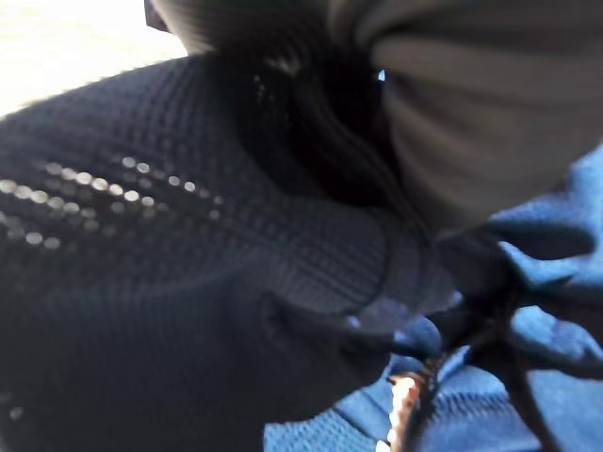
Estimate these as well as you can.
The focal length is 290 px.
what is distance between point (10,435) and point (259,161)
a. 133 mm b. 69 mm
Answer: b
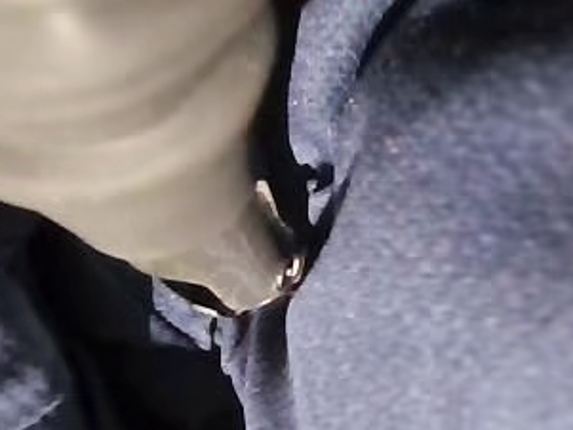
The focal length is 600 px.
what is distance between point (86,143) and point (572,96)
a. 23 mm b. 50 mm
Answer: b
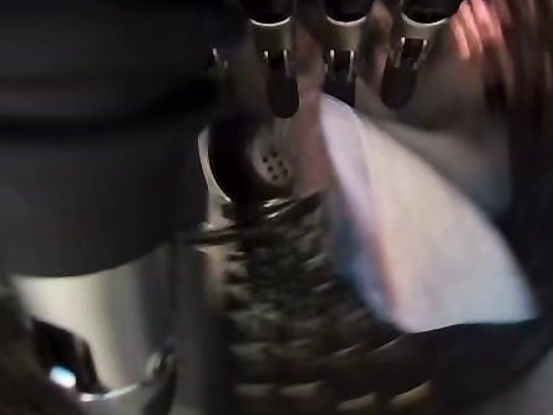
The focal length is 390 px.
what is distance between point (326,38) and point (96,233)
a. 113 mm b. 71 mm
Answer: a
